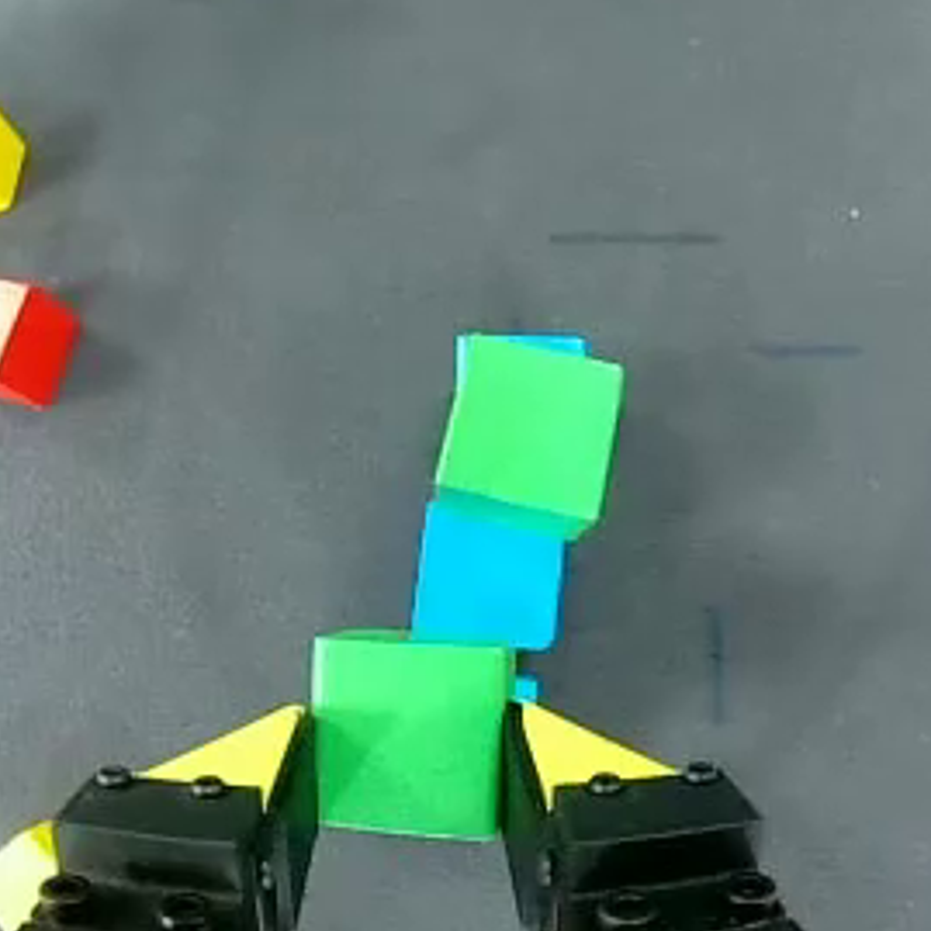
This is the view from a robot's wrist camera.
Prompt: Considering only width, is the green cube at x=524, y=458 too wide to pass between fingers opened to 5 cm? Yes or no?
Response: no

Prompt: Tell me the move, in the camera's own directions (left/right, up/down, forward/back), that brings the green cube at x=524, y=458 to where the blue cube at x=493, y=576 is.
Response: left 0.4 cm; down 2.5 cm; forward 2.2 cm

